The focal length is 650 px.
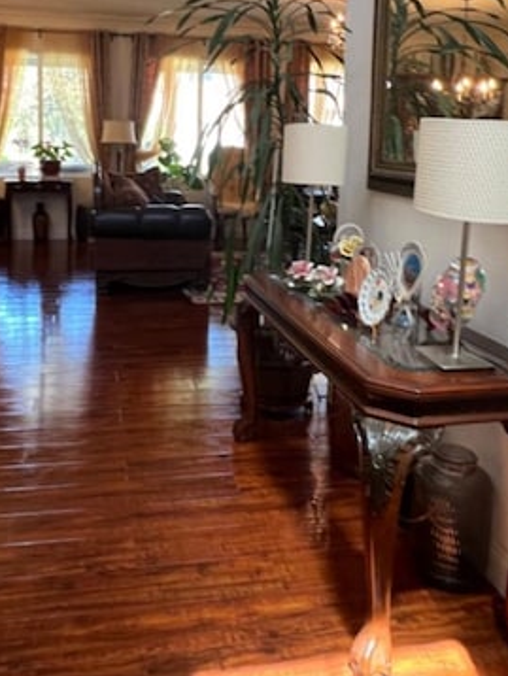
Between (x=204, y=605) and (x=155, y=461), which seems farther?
(x=155, y=461)

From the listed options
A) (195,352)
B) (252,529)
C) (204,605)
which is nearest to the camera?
(204,605)

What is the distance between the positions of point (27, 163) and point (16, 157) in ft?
0.47

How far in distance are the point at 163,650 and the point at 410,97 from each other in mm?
1858

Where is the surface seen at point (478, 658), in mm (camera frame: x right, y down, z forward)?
(550, 765, 1878)

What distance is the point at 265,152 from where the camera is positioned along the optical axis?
2633 mm

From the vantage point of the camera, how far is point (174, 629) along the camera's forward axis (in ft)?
6.16

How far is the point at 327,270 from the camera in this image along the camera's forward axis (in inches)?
93.3

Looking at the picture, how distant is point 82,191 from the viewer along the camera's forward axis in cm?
738

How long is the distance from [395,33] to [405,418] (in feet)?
4.89

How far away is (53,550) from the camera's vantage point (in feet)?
7.06

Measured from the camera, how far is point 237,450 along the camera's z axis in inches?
112

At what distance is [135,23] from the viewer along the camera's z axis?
22.8 ft

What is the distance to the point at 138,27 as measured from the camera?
700cm

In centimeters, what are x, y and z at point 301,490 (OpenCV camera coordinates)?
(16, 52, 259)

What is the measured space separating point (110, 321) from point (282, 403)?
1.79 meters

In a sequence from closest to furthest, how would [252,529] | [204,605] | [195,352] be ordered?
[204,605] < [252,529] < [195,352]

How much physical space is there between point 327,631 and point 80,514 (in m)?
0.91

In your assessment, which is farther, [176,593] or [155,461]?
[155,461]

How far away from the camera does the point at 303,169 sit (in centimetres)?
236

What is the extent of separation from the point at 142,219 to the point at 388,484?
12.6 ft

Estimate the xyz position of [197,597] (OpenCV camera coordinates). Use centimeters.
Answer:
(-17, 69, 200)
